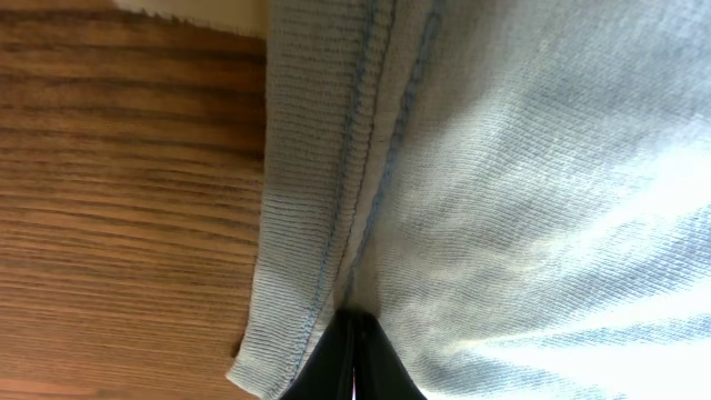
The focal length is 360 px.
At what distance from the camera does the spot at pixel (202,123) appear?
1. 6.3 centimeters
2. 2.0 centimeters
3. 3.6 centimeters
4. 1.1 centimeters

1. 6.3 centimeters

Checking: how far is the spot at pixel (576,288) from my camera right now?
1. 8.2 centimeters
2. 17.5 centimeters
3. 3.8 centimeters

1. 8.2 centimeters

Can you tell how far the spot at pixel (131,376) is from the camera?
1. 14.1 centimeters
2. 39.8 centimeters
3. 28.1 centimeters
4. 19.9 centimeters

1. 14.1 centimeters

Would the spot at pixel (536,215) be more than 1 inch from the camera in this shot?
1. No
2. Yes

2. Yes

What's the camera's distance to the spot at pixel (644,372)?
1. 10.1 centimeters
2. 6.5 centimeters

1. 10.1 centimeters

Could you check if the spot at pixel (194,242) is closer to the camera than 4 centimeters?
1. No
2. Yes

1. No

